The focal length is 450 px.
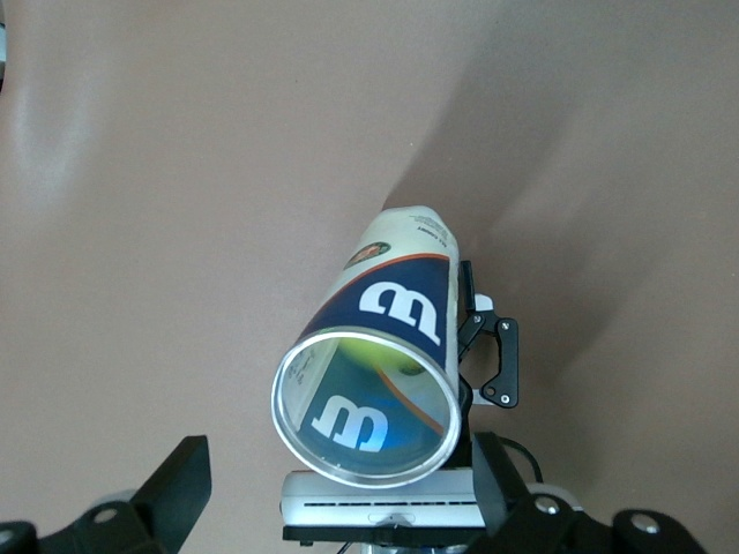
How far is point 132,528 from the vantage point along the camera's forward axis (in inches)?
3.87

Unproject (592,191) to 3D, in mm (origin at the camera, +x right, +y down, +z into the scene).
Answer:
(158, -63, 319)

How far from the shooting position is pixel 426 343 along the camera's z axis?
0.546 feet

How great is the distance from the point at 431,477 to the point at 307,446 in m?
0.09

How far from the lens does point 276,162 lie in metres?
0.34

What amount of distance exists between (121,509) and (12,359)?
0.49m

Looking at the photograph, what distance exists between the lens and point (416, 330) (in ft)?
0.56

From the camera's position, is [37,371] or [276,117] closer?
[276,117]

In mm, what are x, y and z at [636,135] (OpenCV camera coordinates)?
(180, -97, 301)

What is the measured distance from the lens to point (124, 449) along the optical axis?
0.49 m

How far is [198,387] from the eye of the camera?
1.444 ft

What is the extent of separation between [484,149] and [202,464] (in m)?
0.27

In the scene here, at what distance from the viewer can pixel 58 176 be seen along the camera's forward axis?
0.38m

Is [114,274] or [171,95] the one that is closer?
[171,95]

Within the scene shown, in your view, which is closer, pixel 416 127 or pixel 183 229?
pixel 416 127

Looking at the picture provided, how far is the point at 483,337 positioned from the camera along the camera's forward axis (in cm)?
36.8

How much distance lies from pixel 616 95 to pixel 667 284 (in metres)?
0.15
